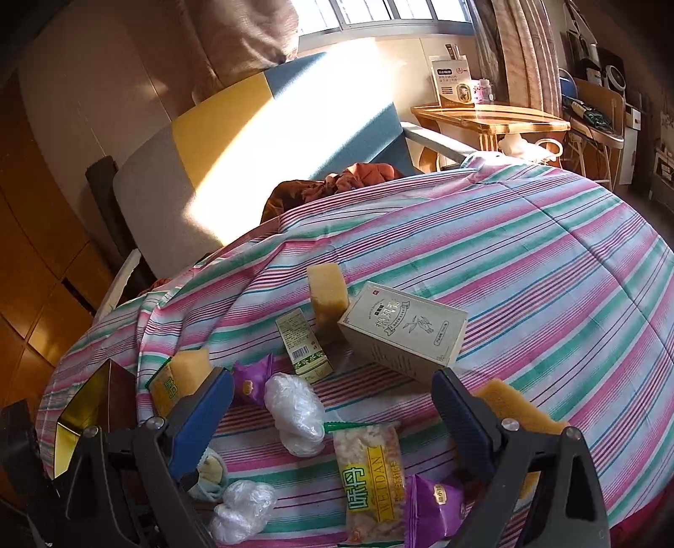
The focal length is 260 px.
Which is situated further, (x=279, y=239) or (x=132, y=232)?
(x=132, y=232)

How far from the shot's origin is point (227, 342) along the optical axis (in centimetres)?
30.1

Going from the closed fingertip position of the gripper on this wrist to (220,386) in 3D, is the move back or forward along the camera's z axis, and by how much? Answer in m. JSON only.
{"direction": "back", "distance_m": 0.031}

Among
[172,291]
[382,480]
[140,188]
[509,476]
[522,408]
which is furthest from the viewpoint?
[140,188]

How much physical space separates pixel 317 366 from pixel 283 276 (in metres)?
0.170

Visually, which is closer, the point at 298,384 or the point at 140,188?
the point at 298,384

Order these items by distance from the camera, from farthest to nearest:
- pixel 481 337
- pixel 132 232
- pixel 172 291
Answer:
pixel 132 232 > pixel 172 291 > pixel 481 337

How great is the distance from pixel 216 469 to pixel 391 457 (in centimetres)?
15.7

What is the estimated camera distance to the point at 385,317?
0.673 feet

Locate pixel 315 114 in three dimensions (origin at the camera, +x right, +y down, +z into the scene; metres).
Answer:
(-0.052, -0.590, 0.697)

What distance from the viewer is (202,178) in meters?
0.761

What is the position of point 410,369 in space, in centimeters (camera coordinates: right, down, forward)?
(6.5, 6.2, 20.0)

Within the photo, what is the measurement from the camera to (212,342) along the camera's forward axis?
29.8 cm

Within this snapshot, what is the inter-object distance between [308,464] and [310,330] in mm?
124

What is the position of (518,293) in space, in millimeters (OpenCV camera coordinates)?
(202, -1, 225)

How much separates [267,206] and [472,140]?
0.752 meters

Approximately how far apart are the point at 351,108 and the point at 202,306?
76.1 cm

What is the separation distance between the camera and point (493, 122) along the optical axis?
1.823 feet

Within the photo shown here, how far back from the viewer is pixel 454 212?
1.130ft

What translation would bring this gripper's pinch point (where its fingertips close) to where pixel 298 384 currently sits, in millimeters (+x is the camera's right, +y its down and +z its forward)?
(-29, 38, 75)

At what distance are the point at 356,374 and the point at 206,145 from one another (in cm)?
87.4

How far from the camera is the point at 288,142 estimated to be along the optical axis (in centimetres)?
74.0

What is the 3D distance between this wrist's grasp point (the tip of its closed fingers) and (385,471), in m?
0.095

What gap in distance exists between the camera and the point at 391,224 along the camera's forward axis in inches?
14.37

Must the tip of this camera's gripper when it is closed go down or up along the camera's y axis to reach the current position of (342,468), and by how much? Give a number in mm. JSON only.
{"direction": "down", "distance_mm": 89}

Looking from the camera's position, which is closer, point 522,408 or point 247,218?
point 522,408

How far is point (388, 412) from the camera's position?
197mm
